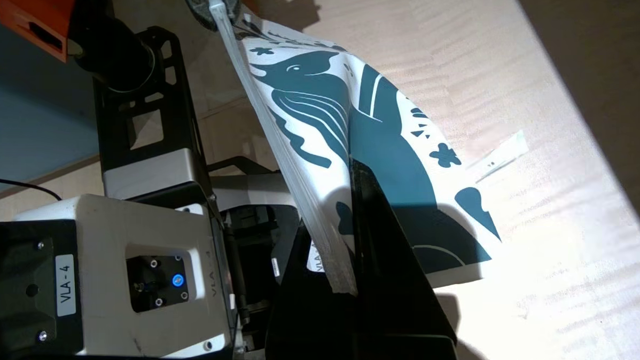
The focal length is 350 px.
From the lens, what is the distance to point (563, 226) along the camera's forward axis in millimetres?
245

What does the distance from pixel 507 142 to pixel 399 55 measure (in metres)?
0.113

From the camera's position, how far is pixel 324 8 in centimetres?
31.8

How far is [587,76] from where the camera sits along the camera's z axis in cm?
26.4

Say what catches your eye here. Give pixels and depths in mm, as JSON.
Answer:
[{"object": "bag", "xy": [498, 156], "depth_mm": 253}]

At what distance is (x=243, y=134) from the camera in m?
1.151

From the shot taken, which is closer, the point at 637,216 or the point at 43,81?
the point at 637,216

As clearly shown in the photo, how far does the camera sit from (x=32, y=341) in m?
0.215

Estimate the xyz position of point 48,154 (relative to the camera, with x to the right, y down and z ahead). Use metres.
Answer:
(-0.893, -0.085, 1.110)

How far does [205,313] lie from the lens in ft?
1.323

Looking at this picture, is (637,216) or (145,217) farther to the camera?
(145,217)

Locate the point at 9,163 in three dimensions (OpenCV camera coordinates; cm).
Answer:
(-101.4, -5.3, 109.7)

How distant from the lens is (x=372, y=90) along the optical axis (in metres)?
0.162

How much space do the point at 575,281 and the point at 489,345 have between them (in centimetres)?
7.3

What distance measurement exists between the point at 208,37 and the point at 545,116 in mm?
1262

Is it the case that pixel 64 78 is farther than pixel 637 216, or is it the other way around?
pixel 64 78

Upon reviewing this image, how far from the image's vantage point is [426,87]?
0.285 meters

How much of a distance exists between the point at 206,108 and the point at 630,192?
1.170m
